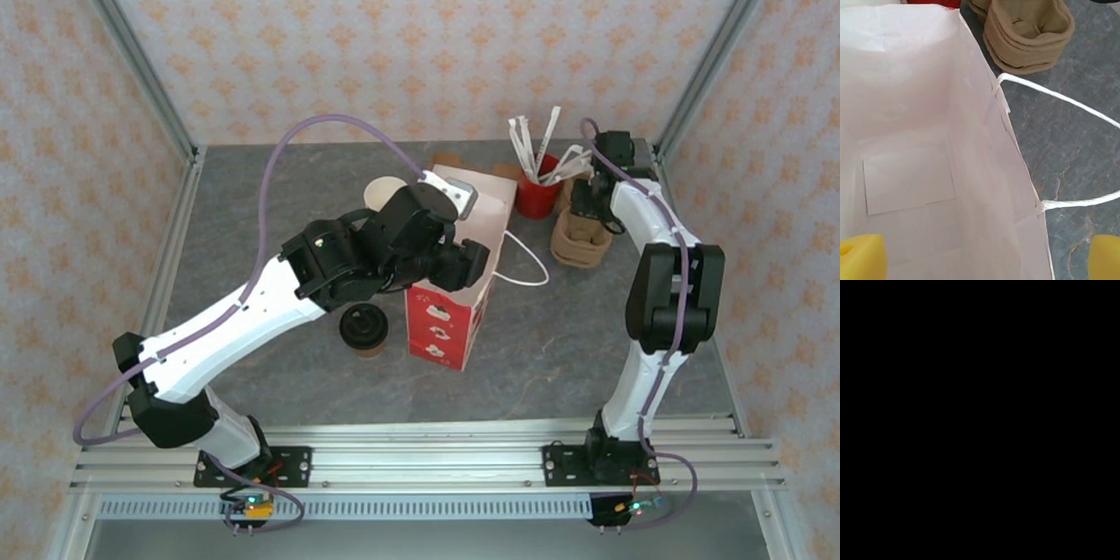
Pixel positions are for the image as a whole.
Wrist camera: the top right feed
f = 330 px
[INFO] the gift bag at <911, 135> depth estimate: 41.1 cm
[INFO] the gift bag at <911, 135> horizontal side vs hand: Left
